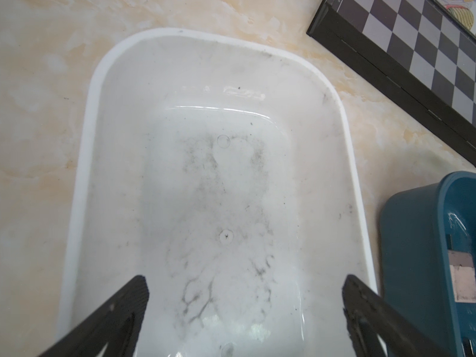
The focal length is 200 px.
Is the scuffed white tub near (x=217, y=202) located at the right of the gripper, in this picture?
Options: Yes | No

No

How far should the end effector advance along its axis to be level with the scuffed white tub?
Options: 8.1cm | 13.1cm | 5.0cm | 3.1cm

8.1cm

